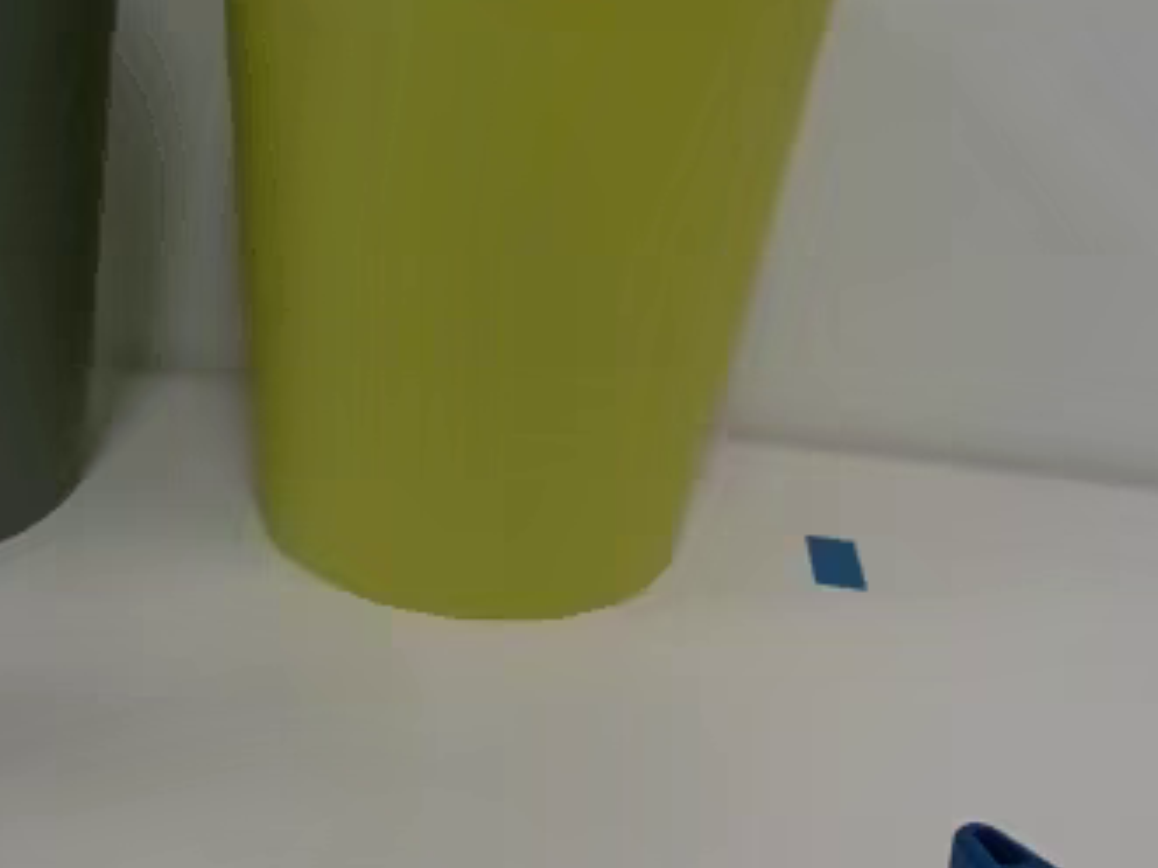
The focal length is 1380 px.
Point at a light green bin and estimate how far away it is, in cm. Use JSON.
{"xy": [509, 211], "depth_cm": 38.7}
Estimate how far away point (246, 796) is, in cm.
36.6
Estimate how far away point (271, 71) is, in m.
0.400
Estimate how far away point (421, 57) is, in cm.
36.8
